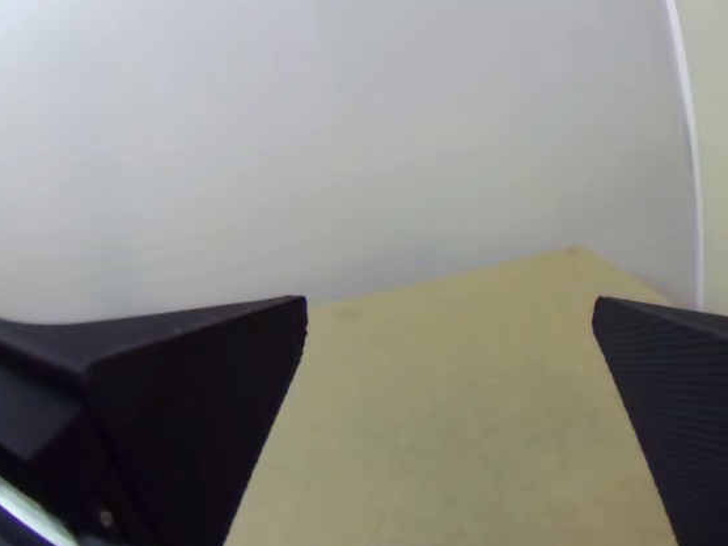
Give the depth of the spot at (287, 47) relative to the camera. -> In this image, the depth of the spot at (287, 47) is roughly 55.5 centimeters.
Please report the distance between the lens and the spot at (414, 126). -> Looking through the camera, the spot at (414, 126) is about 58.6 centimeters away.
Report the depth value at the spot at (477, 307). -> Along the camera's viewing axis, the spot at (477, 307) is 45.8 centimeters out.
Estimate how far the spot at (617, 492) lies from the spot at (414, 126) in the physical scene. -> Straight-line distance, the spot at (414, 126) to the spot at (617, 492): 51.3 centimeters.
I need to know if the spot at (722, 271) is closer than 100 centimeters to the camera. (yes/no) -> Yes
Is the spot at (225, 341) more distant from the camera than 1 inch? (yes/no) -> Yes
